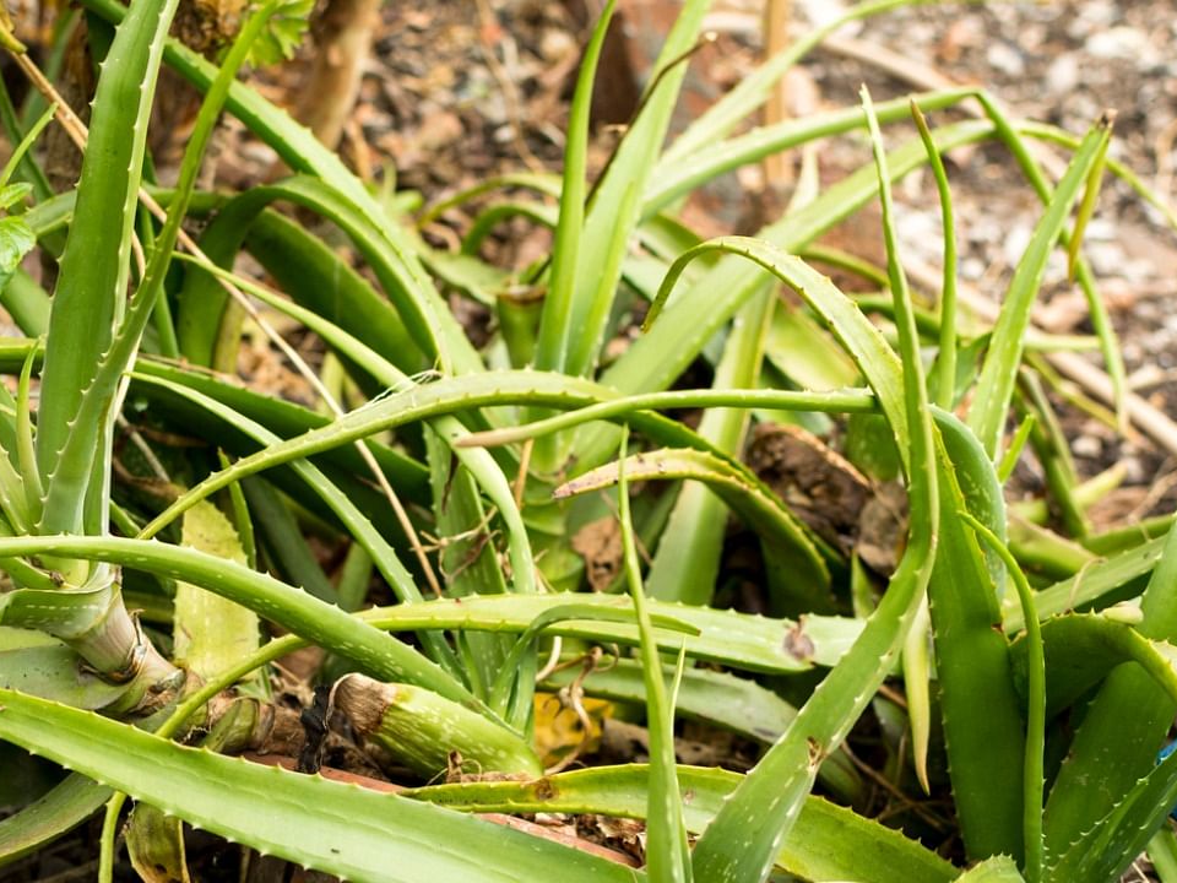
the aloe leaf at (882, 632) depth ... 86.6 centimeters
